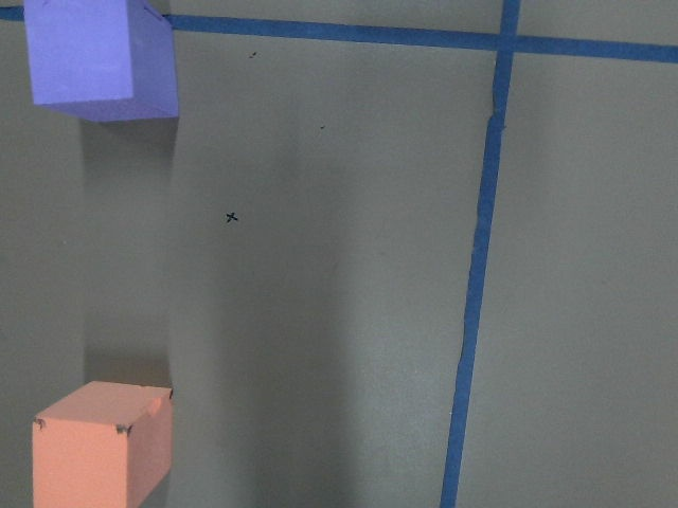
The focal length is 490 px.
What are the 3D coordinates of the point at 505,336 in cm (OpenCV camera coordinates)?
(10.8, 5.5, 32.1)

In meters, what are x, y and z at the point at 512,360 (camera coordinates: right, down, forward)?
(0.113, 0.071, 0.322)

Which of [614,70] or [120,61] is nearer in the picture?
[120,61]

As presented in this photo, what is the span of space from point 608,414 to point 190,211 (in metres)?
0.308

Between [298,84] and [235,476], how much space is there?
0.274m

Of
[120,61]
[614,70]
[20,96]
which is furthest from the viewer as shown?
[20,96]

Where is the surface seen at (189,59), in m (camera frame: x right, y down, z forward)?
(-0.099, -0.126, 0.321)

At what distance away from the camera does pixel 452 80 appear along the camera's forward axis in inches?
12.11

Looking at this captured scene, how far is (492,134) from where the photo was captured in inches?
12.16

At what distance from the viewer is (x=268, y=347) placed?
335 millimetres

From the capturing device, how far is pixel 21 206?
341 millimetres

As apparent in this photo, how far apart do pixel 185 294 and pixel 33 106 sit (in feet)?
0.542

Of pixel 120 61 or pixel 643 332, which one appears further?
pixel 643 332

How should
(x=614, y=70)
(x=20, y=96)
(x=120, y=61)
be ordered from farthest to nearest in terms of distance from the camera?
1. (x=20, y=96)
2. (x=614, y=70)
3. (x=120, y=61)

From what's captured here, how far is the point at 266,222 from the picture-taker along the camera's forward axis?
0.327 meters

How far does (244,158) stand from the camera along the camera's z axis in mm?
324

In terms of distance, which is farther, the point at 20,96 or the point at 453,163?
the point at 20,96

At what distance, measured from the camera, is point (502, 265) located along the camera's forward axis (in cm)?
31.6

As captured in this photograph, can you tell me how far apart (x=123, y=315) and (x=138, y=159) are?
0.358ft

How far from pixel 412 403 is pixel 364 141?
178 mm

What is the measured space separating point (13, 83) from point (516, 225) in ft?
1.151

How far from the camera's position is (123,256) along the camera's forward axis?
1.108 ft

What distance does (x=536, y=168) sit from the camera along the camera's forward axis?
30.9 centimetres
